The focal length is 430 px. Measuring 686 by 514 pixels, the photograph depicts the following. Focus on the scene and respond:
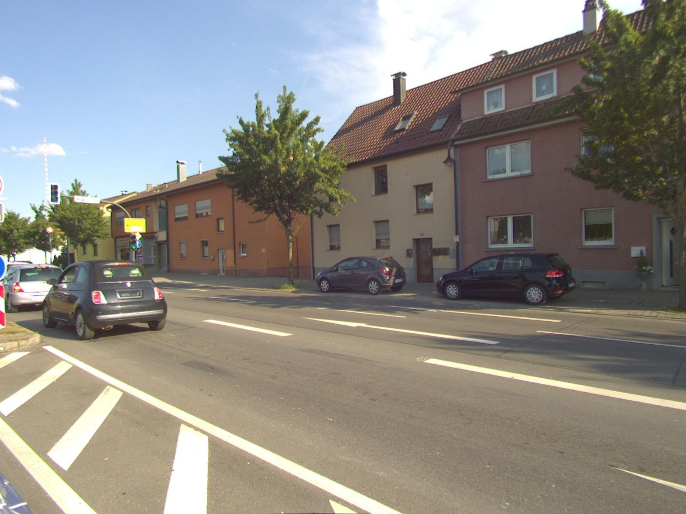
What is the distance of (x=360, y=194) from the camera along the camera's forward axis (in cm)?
2207

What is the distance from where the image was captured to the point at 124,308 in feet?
26.3

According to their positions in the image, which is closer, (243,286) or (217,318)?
(217,318)

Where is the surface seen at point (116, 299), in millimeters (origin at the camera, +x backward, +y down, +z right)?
(-7888, 783, -4290)

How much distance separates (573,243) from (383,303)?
725 centimetres

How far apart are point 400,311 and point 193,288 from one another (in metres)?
14.2

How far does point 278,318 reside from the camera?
1056 cm

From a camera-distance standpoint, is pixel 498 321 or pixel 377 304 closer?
pixel 498 321

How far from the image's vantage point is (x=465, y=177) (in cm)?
1822

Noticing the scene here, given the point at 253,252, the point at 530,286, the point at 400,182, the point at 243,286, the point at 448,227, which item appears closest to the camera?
the point at 530,286

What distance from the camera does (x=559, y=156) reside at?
619 inches

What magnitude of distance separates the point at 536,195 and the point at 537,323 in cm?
819

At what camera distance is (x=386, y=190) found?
949 inches

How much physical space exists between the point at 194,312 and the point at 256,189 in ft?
31.7

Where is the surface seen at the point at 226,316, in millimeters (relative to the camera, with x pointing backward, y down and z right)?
(-11039, 1521, -3050)

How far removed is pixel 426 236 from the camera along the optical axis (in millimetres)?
19441

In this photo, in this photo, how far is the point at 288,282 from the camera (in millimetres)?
24156

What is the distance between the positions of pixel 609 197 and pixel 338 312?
1009cm

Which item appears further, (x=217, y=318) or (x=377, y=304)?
(x=377, y=304)

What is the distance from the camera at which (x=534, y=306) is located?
12296 millimetres

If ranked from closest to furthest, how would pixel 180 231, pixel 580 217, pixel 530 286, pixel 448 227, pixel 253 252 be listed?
1. pixel 530 286
2. pixel 580 217
3. pixel 448 227
4. pixel 253 252
5. pixel 180 231

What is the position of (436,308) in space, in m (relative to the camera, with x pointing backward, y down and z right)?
(-12.57, 1.46, 2.70)

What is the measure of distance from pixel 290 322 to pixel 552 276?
24.7ft
